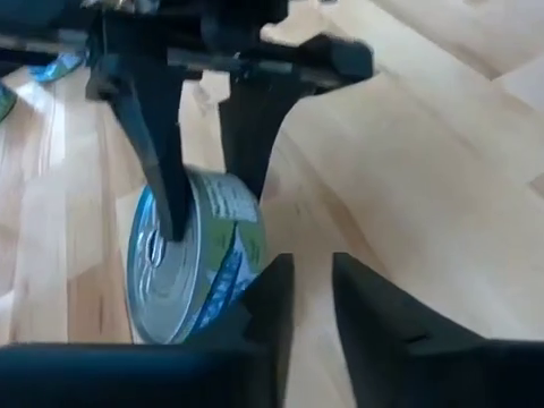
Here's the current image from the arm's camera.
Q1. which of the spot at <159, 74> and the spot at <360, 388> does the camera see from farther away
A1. the spot at <159, 74>

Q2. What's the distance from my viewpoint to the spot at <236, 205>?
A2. ~165 millimetres

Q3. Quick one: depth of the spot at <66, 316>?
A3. ~235 millimetres

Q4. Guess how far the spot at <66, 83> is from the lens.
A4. ~428 millimetres

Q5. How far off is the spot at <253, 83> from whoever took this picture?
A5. ~188 millimetres

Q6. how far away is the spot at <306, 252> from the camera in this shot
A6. ~202 millimetres

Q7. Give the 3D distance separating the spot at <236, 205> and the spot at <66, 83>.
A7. ~371 millimetres

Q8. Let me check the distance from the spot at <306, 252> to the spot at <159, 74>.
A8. ~115 millimetres

